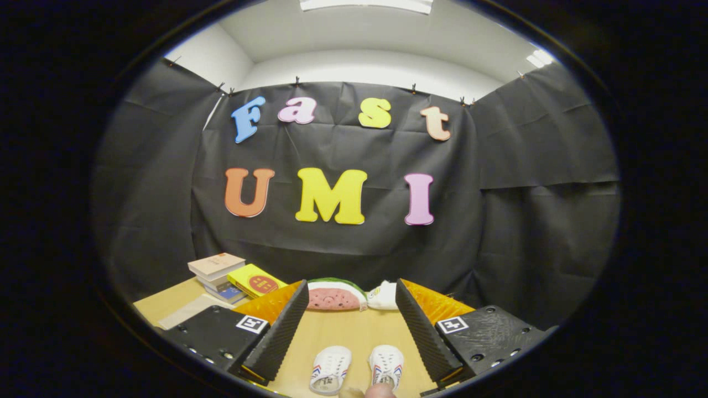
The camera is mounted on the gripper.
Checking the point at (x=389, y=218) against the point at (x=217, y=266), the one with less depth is the point at (x=217, y=266).
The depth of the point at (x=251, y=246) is 84.7 cm.
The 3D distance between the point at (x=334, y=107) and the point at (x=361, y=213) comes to 76.7 cm.
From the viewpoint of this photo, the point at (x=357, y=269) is 86.9 cm away.
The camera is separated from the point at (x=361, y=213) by 91.1 cm.
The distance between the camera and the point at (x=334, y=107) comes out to 96.2 cm.
